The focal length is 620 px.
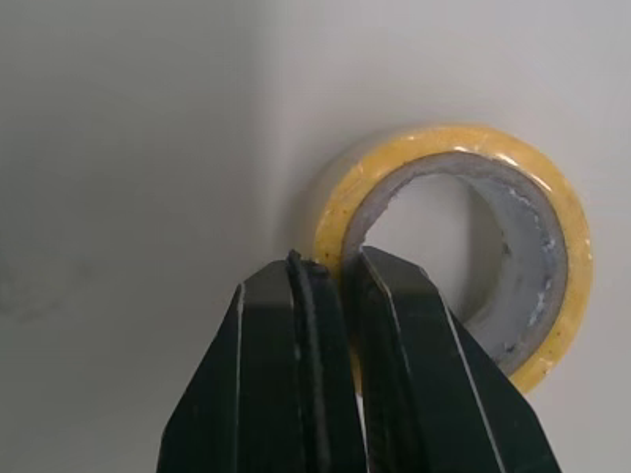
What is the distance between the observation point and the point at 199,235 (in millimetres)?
107

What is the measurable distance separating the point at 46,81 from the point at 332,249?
55 millimetres

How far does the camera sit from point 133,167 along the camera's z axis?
104mm

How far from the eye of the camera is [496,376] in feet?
0.226

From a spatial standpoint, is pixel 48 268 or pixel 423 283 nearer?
pixel 423 283

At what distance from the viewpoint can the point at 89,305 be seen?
10.5 centimetres

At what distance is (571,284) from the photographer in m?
0.101

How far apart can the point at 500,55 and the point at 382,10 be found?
2.4 cm

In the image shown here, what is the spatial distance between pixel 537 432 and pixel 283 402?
2.6cm

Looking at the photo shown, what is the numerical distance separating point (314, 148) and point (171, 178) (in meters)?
0.025

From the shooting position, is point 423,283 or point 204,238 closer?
point 423,283

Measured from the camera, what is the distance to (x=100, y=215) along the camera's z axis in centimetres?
10.4

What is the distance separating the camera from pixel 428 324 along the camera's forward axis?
74 mm

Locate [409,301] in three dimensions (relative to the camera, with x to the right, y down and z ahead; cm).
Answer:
(1.1, 0.8, 7.7)

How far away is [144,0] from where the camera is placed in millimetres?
101

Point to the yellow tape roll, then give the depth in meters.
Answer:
(461, 142), 0.095 meters

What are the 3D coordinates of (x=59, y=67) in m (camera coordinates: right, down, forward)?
(-0.043, -0.028, 0.100)

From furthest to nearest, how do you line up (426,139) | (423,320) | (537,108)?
(537,108), (426,139), (423,320)
